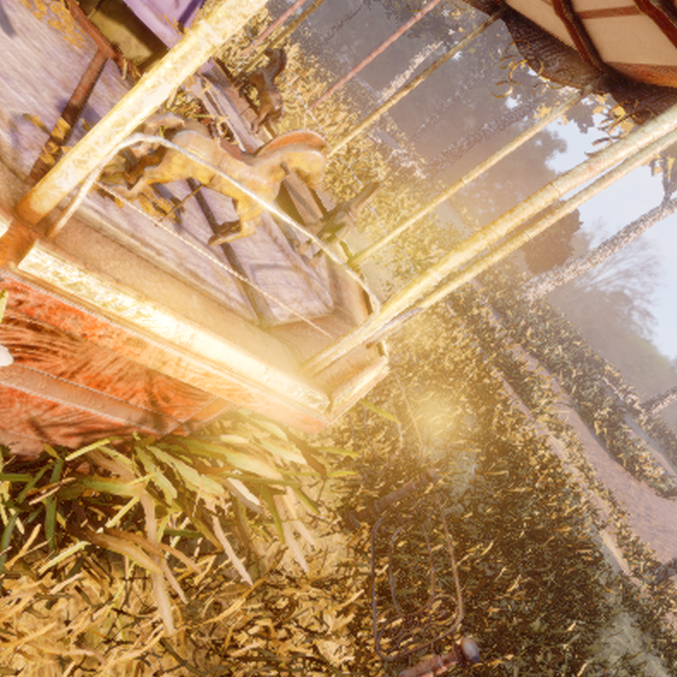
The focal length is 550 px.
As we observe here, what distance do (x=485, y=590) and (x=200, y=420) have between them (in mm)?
5244

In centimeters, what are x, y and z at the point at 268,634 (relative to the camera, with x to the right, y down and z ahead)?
(-58, 225, 447)

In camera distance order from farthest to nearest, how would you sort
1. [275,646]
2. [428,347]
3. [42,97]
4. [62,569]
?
[428,347], [275,646], [62,569], [42,97]

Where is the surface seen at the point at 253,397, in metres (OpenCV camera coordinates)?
(-0.44, 0.28, 2.76)

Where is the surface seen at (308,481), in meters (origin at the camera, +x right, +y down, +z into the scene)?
(-0.41, 1.63, 6.64)

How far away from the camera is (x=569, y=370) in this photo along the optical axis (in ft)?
96.3

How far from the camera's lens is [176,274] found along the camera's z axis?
2.91 meters

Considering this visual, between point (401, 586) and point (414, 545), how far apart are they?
4.23 ft

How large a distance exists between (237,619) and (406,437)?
4696mm

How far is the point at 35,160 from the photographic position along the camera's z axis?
2277 millimetres

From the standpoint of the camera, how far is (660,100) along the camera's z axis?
543 cm

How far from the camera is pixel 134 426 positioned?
11.1 feet

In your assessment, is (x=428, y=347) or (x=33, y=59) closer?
(x=33, y=59)

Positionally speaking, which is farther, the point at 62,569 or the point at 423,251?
the point at 423,251

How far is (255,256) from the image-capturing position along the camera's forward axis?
423cm

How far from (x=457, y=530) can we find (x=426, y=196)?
3734 cm

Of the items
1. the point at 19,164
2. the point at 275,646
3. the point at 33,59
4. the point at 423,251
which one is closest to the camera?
the point at 19,164

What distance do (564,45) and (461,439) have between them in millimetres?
6015

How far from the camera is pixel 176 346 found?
89.9 inches

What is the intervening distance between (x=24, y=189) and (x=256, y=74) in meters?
6.00

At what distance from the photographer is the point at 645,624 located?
1027 centimetres

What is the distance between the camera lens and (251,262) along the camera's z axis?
4061mm
